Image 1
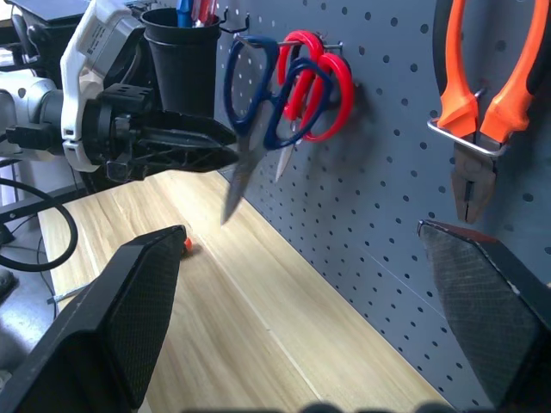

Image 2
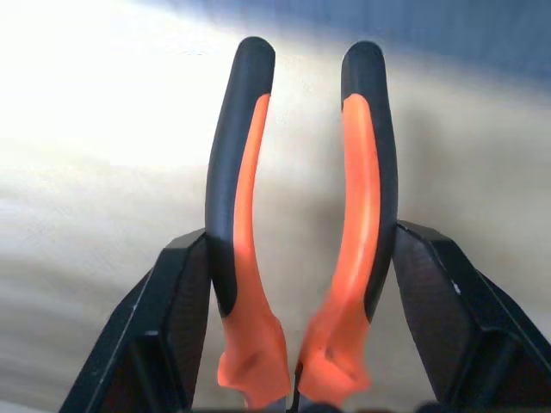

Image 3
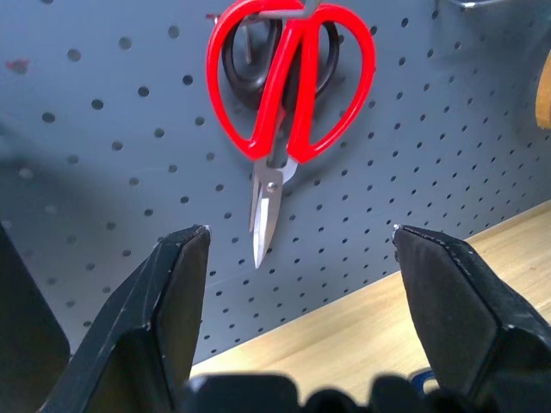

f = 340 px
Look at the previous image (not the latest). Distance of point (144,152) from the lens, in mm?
176 mm
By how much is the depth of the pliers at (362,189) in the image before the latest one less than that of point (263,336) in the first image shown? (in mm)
280 mm
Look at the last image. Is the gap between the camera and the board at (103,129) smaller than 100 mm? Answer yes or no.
No
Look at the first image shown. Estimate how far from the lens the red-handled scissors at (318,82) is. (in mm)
263 mm
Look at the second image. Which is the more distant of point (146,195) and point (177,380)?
Point (146,195)
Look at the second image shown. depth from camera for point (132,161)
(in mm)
174 mm
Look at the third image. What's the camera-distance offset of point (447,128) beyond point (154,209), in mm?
55 mm
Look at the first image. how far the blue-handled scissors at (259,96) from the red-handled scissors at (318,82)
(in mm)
48 mm
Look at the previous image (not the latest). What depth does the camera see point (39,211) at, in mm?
174 mm
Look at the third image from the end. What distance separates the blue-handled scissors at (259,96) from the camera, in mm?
274 mm
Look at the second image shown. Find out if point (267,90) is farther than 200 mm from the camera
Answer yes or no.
No
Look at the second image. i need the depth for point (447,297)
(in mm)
69 mm
